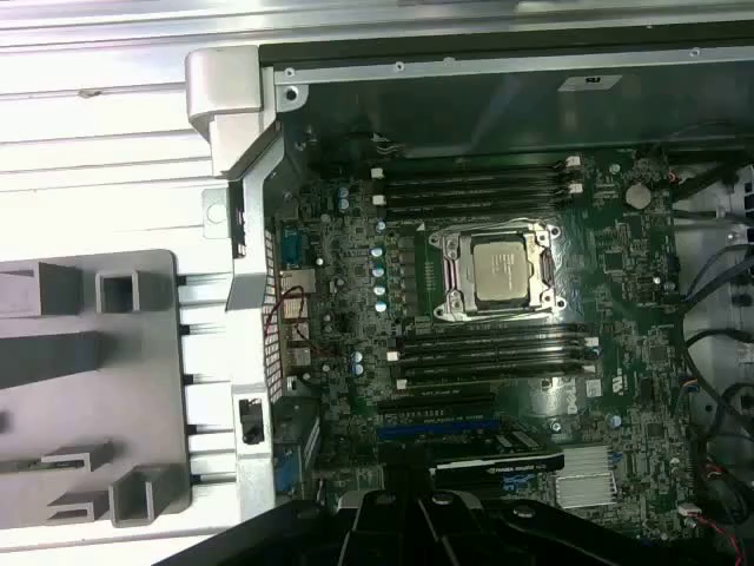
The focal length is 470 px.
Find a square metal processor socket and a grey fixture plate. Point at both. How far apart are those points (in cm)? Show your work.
Square metal processor socket: at (501, 265), depth: about 35.3 cm
Grey fixture plate: at (124, 403), depth: about 36.2 cm
Offset across the image: about 31.1 cm
Depth offset = 36.2 - 35.3 = 0.9 cm
Distance = sqrt(offset across the image^2 + depth offset^2) = sqrt(31.1^2 + 0.9^2) = 31.1 cm
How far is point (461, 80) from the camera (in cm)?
22.2
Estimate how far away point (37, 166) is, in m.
0.375
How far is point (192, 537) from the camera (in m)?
0.367
